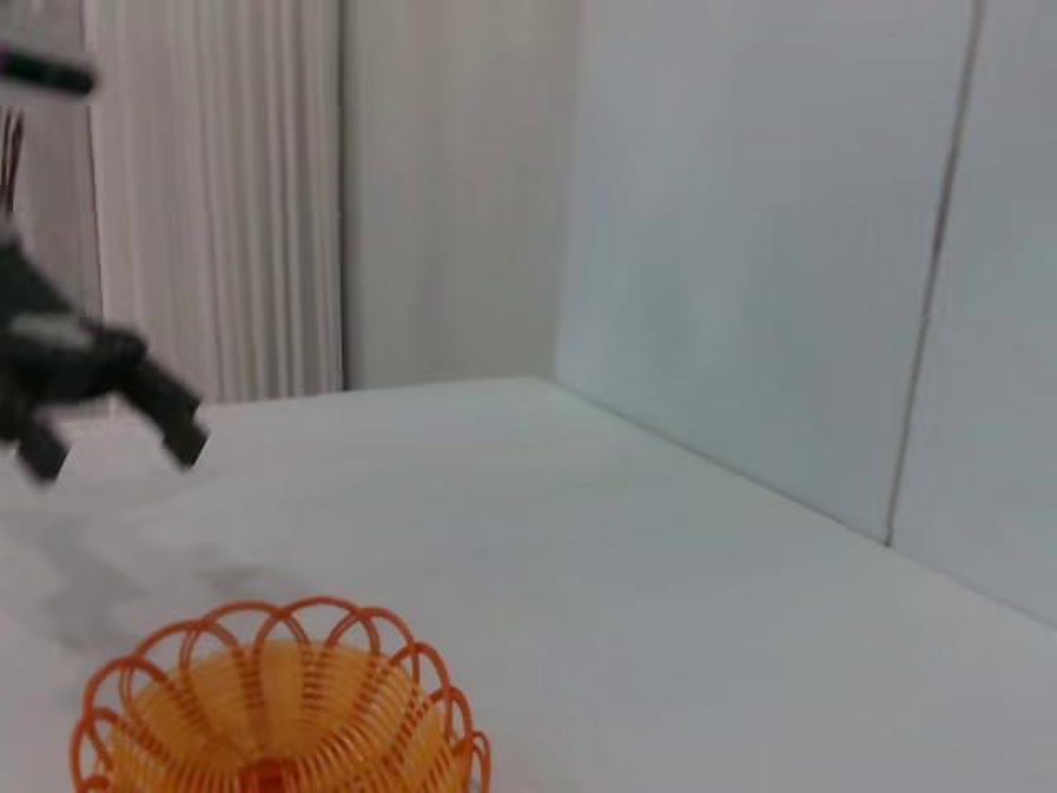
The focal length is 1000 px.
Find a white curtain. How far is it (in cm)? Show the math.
Position in the image: (217, 184)
Edge pixels: (98, 201), (337, 198)
Size in the image = sqrt((337 - 98)**2 + (201 - 198)**2) = 239 px
Actual size ~ 37.5 cm
Depth = focal length * actual size / size in the image = 1000 * 37.5 / 239 = 156.9 cm
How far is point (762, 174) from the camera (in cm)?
67.2
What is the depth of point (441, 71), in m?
1.351
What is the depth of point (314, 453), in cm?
71.7
